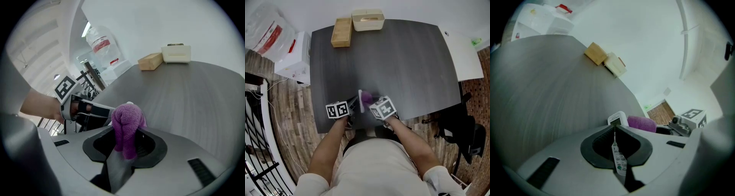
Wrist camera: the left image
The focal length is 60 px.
- what depth is the bunched purple cloth at (127, 119) at
Answer in centimeters.
= 8.6
- Looking at this photo, would you say the spot at (107, 97) is nearer to the camera than the spot at (117, 59)?
= yes
- Depth of the spot at (80, 54) from the viewer (centimeters)?
= 267.7
- From where this photo was taken, how far away is the spot at (142, 71) (centimeters)?
= 40.8
